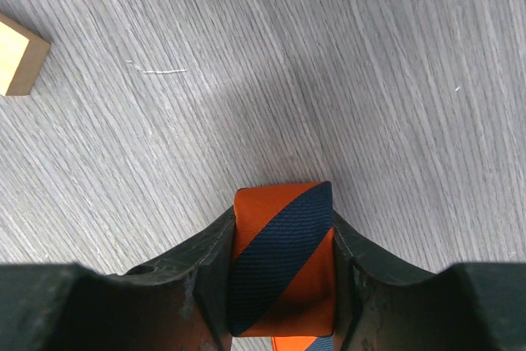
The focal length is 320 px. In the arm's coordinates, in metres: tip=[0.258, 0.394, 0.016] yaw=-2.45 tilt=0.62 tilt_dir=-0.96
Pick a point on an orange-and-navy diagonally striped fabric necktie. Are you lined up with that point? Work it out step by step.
Orange-and-navy diagonally striped fabric necktie: pixel (283, 270)
Where the gripper would land, going straight down: (281, 212)
Offset right in the image ≈ -0.001 m
Offset up in the image ≈ -0.004 m
Image right, in the arm's axes = (cos(yaw), sin(yaw)) = (cos(-2.45), sin(-2.45)) = (-0.770, -0.638)
Image up, in the arm's axes = (-sin(yaw), cos(yaw)) = (0.638, -0.770)
Move = offset right × image right + offset up × image up = -0.001 × (-0.770, -0.638) + (-0.004) × (0.638, -0.770) = (-0.002, 0.004) m
New position = tip + move = (0.258, 0.394) + (-0.002, 0.004) = (0.256, 0.398) m
Distance to move = √((-0.002)² + 0.004²) = 0.004 m
Lined up (within 0.02 m)? 0.004 < 0.02, so yes
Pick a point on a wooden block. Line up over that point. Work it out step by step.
Wooden block: pixel (12, 50)
Where the gripper would land, going straight down: (281, 212)
Offset right in the image ≈ -0.100 m
Offset up in the image ≈ 0.070 m
Image right, in the arm's axes = (cos(yaw), sin(yaw)) = (cos(-2.45), sin(-2.45)) = (-0.770, -0.638)
Image up, in the arm's axes = (-sin(yaw), cos(yaw)) = (0.638, -0.770)
Move = offset right × image right + offset up × image up = -0.100 × (-0.770, -0.638) + 0.070 × (0.638, -0.770) = (0.122, 0.010) m
New position = tip + move = (0.258, 0.394) + (0.122, 0.010) = (0.380, 0.404) m
Distance to move = √(0.122² + 0.010²) = 0.122 m
Lined up to begin with (within 0.02 m)? 0.122 ≥ 0.02, so no
